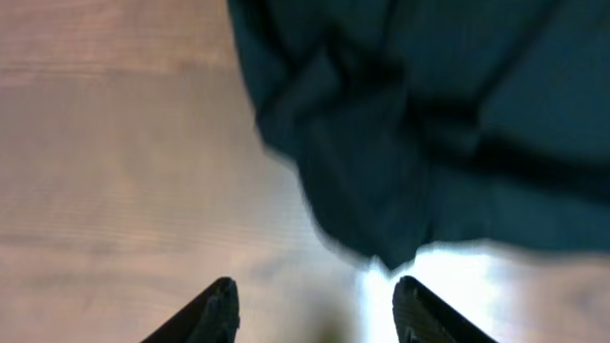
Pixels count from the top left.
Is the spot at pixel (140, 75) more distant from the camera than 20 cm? Yes.
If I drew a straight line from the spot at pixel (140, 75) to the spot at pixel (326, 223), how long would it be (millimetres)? 214 mm.
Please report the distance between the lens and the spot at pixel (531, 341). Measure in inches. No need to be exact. 12 in.
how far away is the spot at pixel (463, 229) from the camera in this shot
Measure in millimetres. 258 mm.
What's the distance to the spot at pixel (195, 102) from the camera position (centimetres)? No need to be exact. 30 cm.
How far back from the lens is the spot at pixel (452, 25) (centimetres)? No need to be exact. 23 cm.
